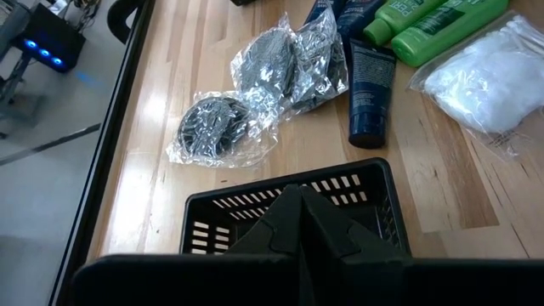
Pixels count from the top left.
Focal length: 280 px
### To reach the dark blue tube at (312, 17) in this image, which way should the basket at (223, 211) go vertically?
Up.

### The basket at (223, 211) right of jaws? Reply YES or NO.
NO.

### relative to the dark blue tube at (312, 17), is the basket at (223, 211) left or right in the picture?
Left.

